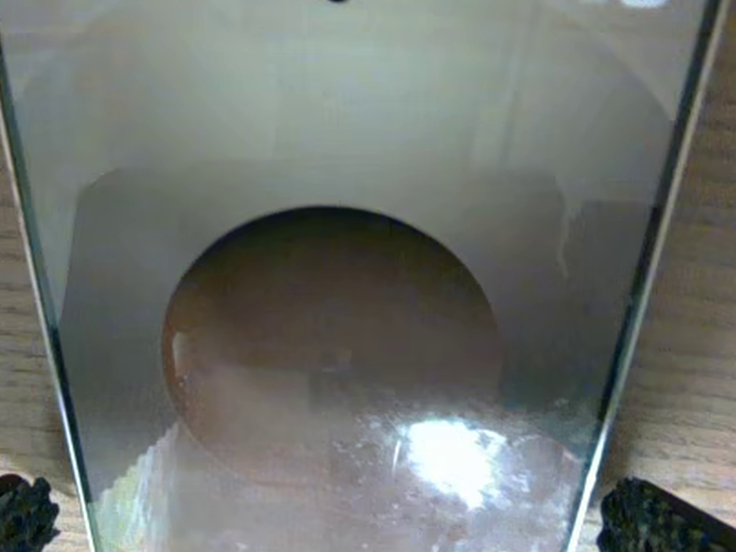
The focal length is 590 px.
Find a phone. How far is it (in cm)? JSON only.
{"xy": [348, 163], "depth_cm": 7.2}
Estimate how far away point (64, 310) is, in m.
0.084
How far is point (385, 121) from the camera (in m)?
0.070
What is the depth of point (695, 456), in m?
0.095
